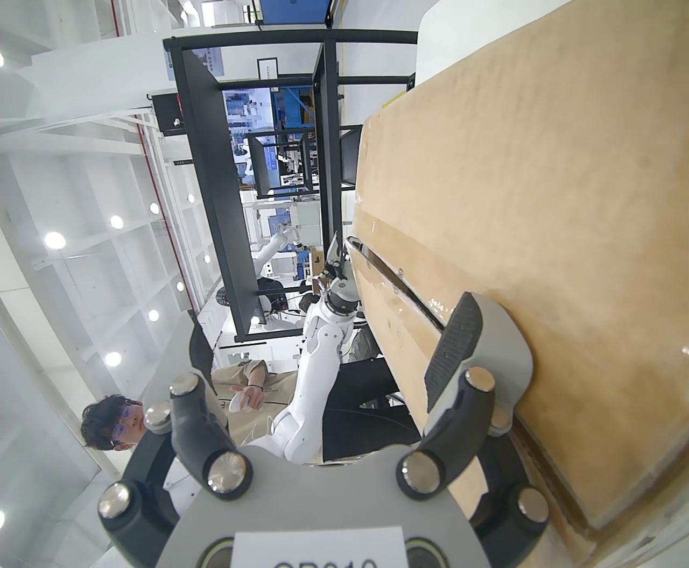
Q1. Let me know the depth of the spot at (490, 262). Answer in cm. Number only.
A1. 9.6

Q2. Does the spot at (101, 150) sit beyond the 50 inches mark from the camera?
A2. Yes.

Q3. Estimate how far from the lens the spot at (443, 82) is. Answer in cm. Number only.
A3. 11.6

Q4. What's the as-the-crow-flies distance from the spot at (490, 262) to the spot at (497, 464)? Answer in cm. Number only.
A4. 6.4

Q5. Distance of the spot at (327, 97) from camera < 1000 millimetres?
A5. Yes.

